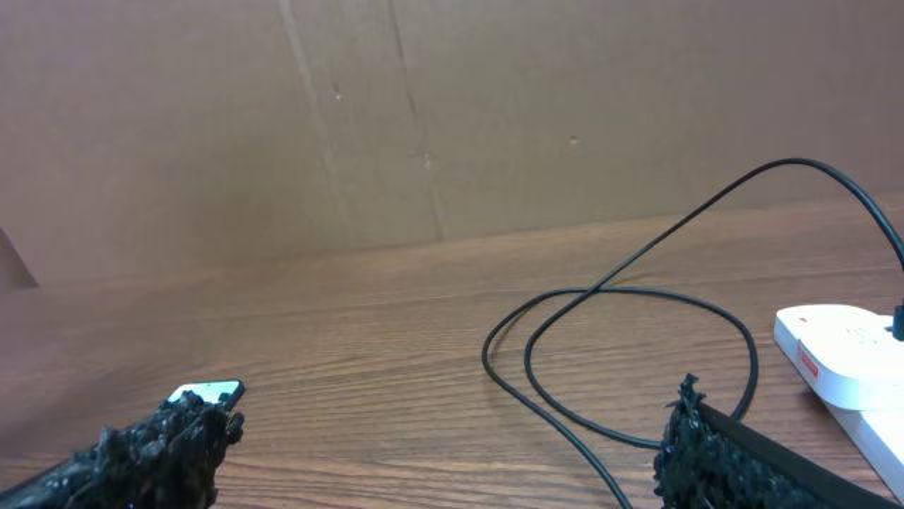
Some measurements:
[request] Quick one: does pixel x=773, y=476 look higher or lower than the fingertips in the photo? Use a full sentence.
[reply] Pixel x=773, y=476 is lower in the photo.
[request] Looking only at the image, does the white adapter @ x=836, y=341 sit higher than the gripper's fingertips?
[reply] Yes.
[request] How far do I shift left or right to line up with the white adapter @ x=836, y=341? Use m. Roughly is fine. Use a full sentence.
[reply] Lining my fingers up with the white adapter @ x=836, y=341 takes a sideways move of 0.23 m to the right.
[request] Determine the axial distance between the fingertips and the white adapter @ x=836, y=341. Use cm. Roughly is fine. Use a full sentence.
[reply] The approach depth from the fingertips to the white adapter @ x=836, y=341 is about 15 cm.
